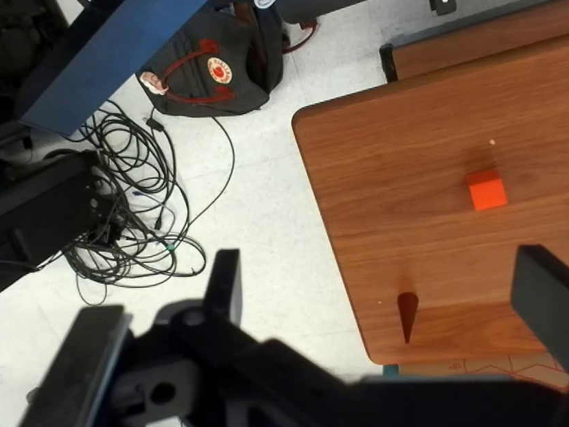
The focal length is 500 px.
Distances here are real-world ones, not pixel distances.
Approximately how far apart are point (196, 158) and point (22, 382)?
1352mm

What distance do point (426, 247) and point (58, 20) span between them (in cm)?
123.6

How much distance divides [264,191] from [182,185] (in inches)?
9.69

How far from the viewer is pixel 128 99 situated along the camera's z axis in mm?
1377

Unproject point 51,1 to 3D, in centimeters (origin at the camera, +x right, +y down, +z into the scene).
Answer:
(-61.6, -56.4, 134.8)

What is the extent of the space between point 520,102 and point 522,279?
385 millimetres

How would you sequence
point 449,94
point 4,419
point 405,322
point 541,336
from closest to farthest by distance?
point 541,336 → point 449,94 → point 405,322 → point 4,419

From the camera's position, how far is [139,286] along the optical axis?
66.06 inches

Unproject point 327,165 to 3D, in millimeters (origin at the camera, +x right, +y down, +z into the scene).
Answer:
(48, -54, 565)

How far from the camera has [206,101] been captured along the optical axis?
1.185 meters

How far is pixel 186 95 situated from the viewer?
1.189m

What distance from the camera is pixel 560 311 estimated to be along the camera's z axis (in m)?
0.133

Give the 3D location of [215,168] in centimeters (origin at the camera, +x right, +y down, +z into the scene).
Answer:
(-19.3, -12.6, 140.7)

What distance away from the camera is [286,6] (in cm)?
52.3

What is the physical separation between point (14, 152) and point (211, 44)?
72.9 centimetres

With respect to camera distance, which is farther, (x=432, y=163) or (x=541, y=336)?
(x=432, y=163)

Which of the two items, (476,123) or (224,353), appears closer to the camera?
(224,353)

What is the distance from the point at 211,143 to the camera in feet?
4.510

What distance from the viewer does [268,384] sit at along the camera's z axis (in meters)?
0.087

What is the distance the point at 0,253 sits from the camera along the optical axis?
4.191ft

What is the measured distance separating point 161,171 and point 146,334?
4.514ft

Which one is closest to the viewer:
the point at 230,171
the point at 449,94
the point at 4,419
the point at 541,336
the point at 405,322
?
the point at 541,336
